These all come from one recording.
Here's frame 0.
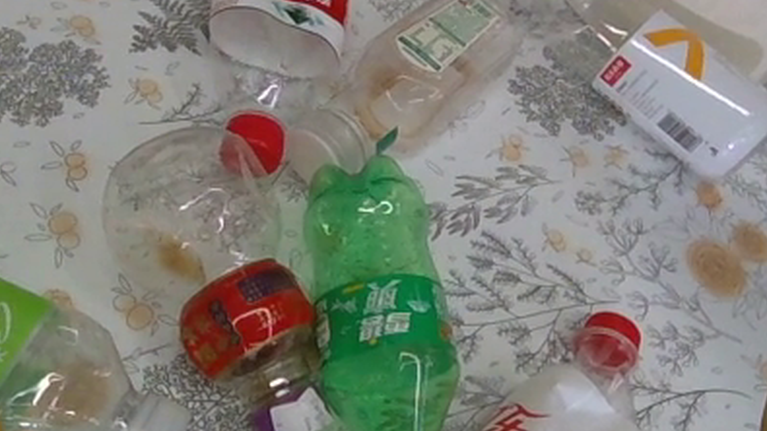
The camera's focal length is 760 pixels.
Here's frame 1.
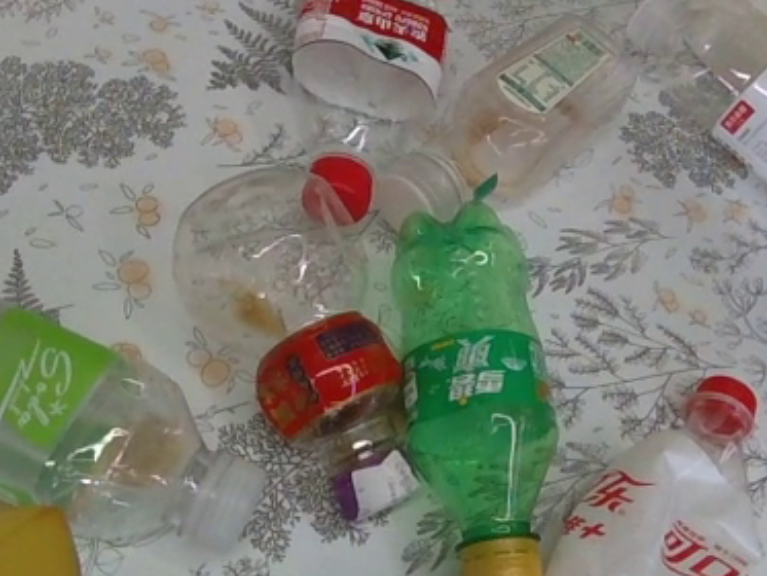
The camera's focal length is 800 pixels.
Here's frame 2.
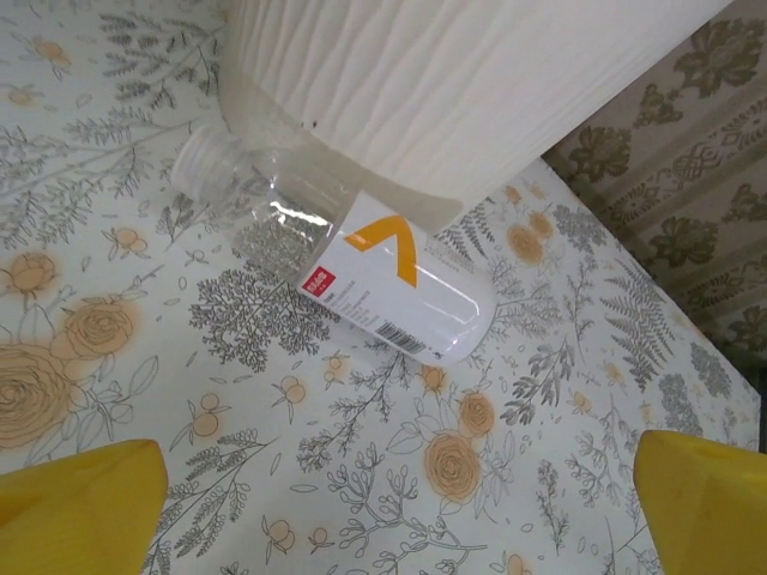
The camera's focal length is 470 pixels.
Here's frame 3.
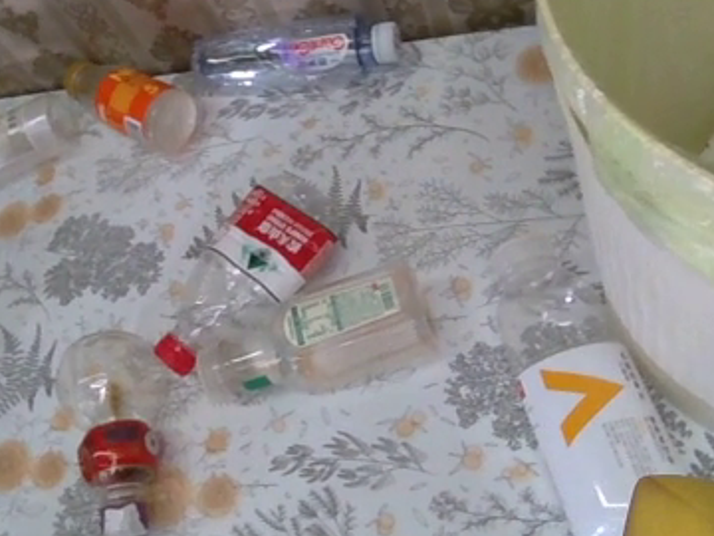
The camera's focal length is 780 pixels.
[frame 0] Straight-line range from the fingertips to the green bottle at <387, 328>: 22.2 centimetres.
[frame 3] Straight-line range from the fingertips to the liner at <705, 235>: 19.3 centimetres.
